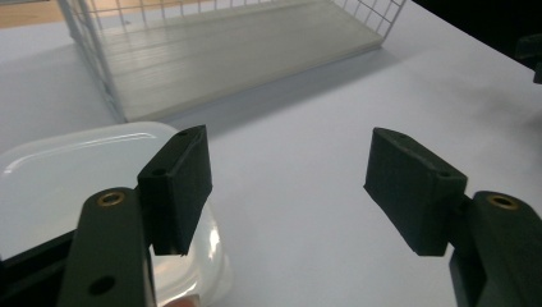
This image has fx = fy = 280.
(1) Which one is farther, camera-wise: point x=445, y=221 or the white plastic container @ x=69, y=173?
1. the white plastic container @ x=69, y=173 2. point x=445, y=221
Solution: 1
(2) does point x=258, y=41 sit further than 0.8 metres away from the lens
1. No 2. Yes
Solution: 1
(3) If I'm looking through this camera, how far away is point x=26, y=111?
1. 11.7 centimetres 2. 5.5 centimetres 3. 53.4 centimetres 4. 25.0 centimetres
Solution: 4
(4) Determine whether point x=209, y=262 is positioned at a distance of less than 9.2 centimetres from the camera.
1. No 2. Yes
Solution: 1
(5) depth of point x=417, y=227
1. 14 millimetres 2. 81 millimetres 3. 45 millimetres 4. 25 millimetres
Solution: 2
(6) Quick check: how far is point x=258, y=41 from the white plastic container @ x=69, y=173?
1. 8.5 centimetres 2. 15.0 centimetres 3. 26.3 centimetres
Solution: 3
